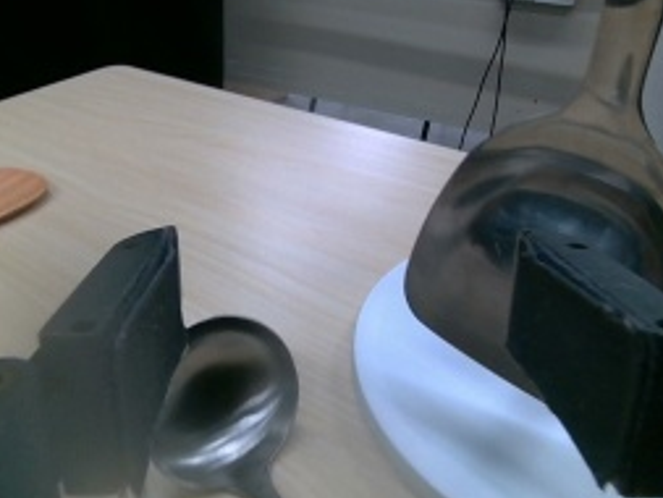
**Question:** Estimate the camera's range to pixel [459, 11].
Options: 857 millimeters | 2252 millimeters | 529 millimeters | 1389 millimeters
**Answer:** 1389 millimeters

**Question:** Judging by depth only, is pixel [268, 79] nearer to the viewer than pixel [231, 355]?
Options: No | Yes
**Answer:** No

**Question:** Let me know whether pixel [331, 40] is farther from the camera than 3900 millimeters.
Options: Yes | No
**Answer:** No

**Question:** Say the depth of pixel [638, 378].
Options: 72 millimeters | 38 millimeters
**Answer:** 72 millimeters

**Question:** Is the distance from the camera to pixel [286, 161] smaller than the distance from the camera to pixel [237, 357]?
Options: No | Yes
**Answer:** No

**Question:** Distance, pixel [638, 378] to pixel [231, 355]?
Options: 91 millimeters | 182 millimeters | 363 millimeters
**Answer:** 182 millimeters

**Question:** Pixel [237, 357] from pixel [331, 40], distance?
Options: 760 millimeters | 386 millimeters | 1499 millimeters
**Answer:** 1499 millimeters

